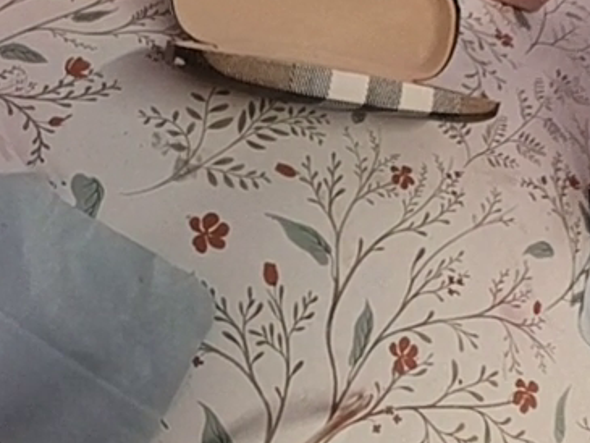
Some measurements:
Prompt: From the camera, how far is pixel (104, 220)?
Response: 19.8 cm

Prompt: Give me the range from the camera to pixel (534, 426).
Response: 23.8 cm

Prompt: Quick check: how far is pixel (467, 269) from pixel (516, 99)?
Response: 14.4 cm

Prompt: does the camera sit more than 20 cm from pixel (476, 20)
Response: Yes

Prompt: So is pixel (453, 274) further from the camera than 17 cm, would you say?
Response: Yes

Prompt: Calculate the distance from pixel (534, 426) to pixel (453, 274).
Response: 8.5 cm

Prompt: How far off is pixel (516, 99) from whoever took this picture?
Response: 34.0 cm

